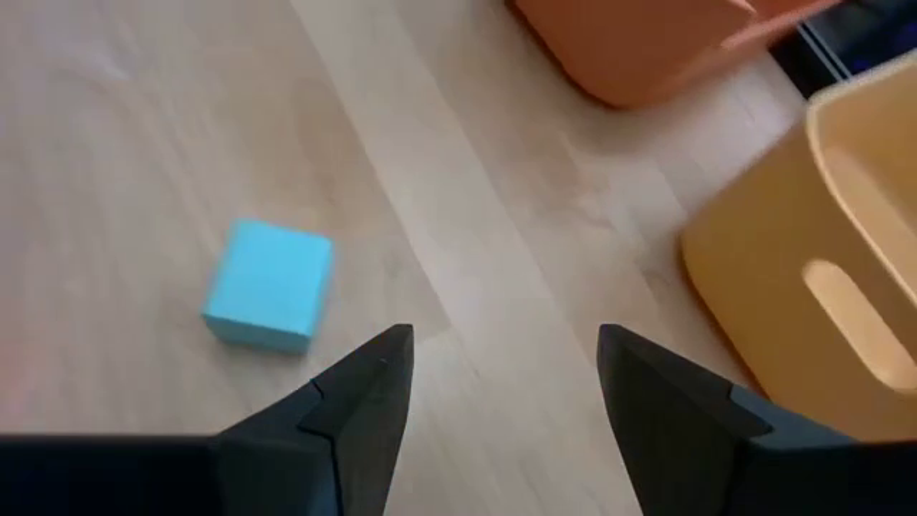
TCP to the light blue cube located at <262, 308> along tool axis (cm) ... 1.9
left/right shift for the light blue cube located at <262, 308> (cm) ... left: 6.5
